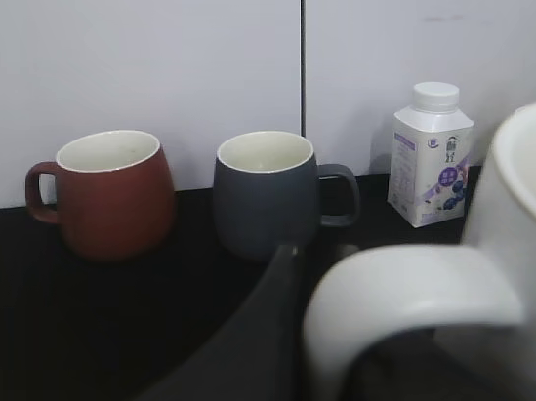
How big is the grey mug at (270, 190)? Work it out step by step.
Real size ≈ 10.8 cm
Edges: (213, 212), (337, 165)
Size in pixels = √((337 - 213)² + (212 - 165)²) = 133 px
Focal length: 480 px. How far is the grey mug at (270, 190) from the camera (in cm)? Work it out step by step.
Depth = focal length · real size / size in pixels = 480 · 10.8 / 133 = 39.0 cm
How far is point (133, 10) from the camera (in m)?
0.42
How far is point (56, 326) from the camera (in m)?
0.32
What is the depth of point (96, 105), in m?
0.45
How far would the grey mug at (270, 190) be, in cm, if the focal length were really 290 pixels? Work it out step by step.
Depth = focal length · real size / size in pixels = 290 · 10.8 / 133 = 23.5 cm
